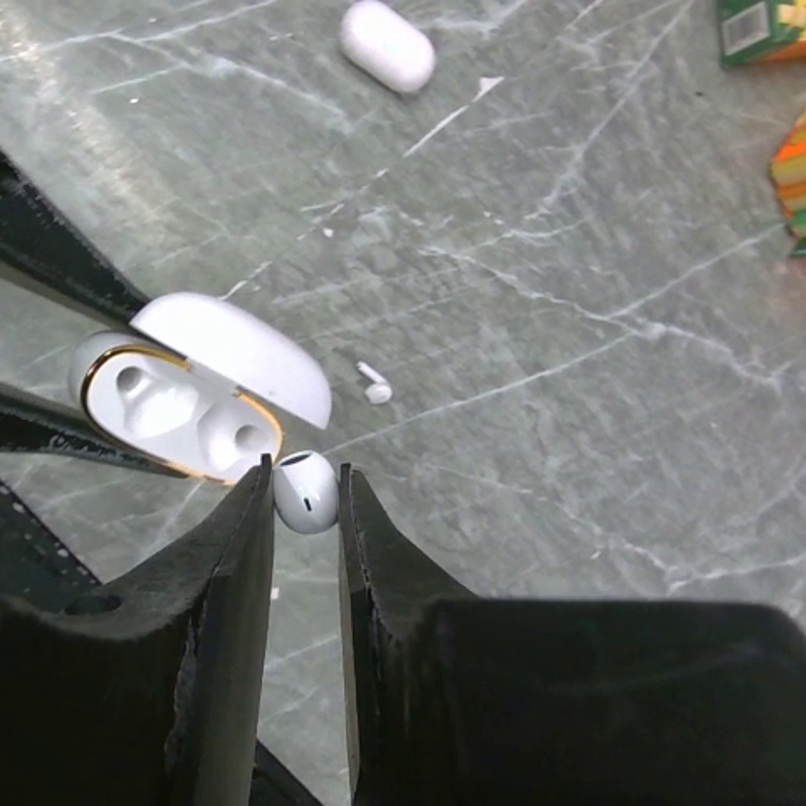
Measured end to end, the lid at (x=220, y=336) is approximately 4.5 cm.
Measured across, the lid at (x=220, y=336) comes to 1.4 cm.
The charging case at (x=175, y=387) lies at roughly 15.1 cm from the camera.
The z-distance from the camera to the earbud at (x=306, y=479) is 14.3 cm.
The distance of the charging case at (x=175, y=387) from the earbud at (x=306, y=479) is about 3.7 cm.
